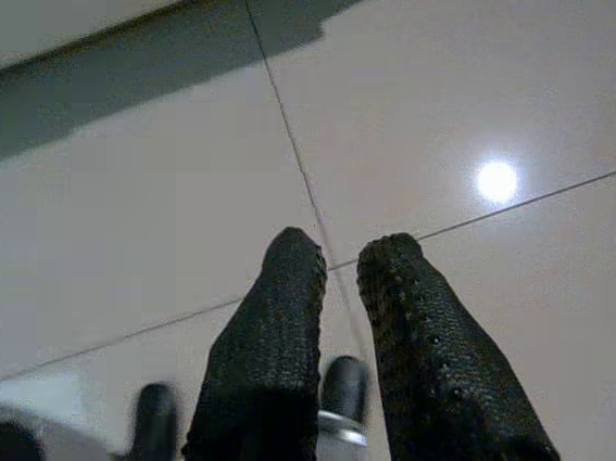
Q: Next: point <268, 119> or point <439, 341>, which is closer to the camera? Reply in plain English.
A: Between point <268, 119> and point <439, 341>, the lens is nearest to point <439, 341>.
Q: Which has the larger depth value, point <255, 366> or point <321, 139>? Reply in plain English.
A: Between point <255, 366> and point <321, 139>, the one lying at greater depth is point <321, 139>.
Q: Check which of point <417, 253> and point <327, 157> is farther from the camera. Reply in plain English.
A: Of the two, point <417, 253> and point <327, 157>, the farther is point <327, 157>.
